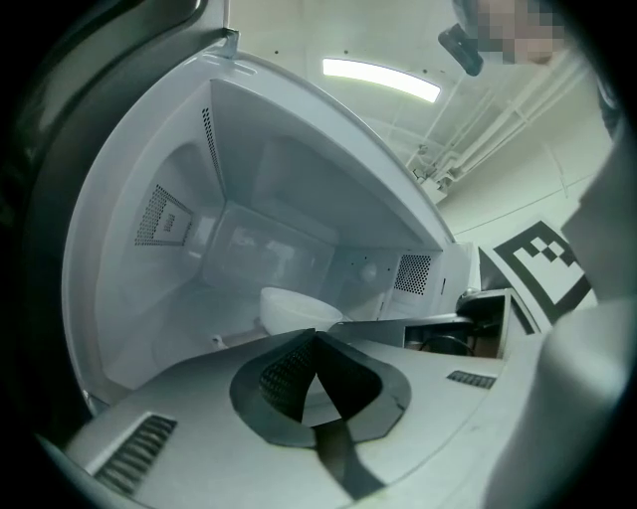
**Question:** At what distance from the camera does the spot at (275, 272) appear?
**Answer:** It's about 0.332 meters away.

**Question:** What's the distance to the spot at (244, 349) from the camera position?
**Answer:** It's about 0.069 meters away.

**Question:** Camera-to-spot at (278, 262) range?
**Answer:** Estimated at 0.334 meters.

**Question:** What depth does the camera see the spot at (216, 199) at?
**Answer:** Close to 0.206 meters.

